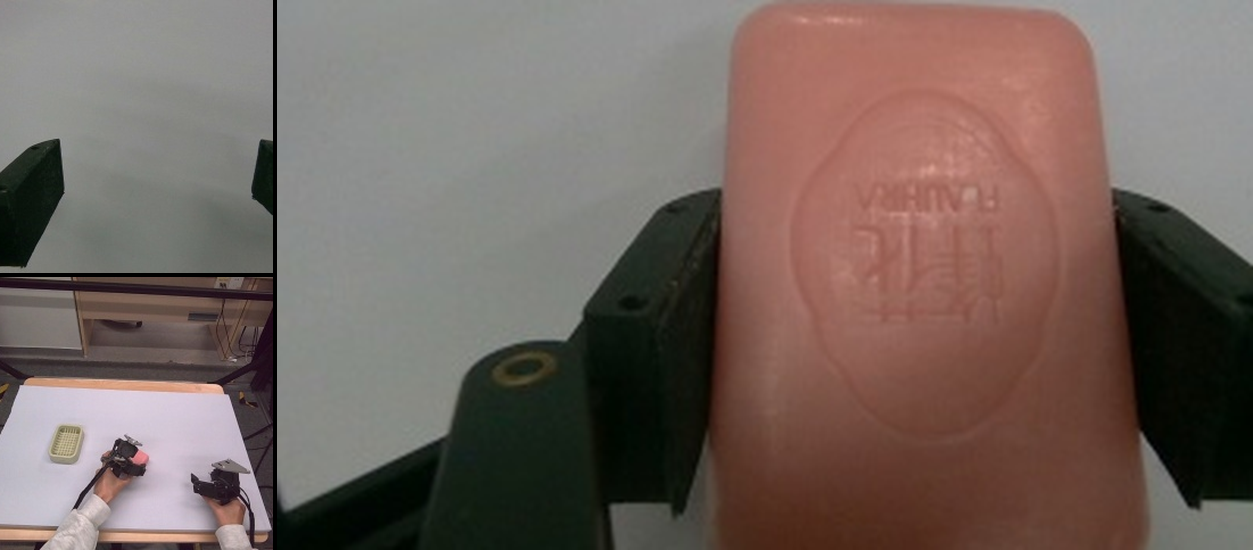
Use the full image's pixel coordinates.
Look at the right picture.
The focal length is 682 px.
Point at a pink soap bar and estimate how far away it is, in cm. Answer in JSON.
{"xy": [926, 295], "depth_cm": 7.8}
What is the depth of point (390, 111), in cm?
11.7
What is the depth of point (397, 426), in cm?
10.2
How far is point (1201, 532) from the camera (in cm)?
9.8
